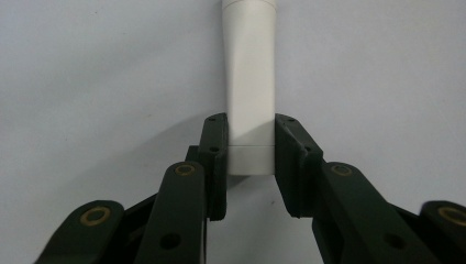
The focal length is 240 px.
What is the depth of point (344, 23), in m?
0.131
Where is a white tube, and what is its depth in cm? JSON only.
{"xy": [250, 83], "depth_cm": 9.7}
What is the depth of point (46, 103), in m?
0.103
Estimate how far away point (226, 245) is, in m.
0.113
